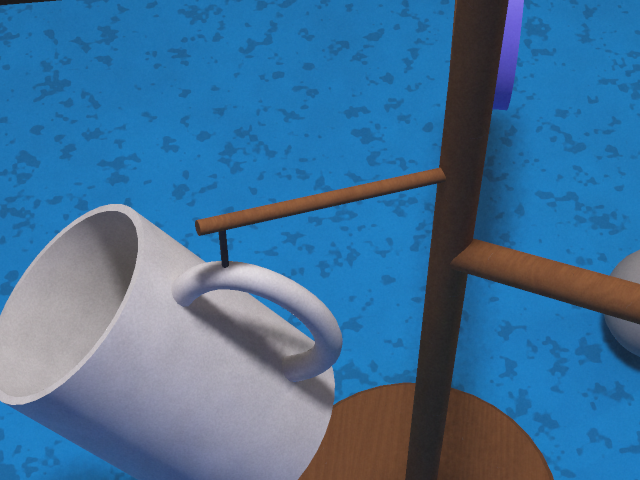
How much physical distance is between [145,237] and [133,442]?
0.073 metres

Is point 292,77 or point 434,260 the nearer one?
point 434,260

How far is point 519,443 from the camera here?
0.677 m

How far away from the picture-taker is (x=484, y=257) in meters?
0.476

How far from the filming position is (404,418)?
68.6 centimetres

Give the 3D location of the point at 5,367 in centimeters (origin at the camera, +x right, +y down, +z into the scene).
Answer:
(-11.6, 4.7, 48.4)

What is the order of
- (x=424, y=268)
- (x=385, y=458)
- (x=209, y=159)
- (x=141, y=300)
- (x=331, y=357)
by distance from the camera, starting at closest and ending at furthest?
1. (x=141, y=300)
2. (x=331, y=357)
3. (x=385, y=458)
4. (x=424, y=268)
5. (x=209, y=159)

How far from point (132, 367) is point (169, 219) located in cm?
34.8

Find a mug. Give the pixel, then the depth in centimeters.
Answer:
[167,355], 44.9 centimeters

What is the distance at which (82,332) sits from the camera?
517mm

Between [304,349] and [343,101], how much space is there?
14.46 inches

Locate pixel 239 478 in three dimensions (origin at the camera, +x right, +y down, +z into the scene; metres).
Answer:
(-0.030, 0.088, 0.482)

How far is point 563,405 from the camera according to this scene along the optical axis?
2.318ft

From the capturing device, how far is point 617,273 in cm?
70.2

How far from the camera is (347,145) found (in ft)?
2.695

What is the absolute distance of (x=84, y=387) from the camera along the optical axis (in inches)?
17.33

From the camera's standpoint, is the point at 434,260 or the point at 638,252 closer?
the point at 434,260

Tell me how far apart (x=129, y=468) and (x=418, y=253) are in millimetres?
326
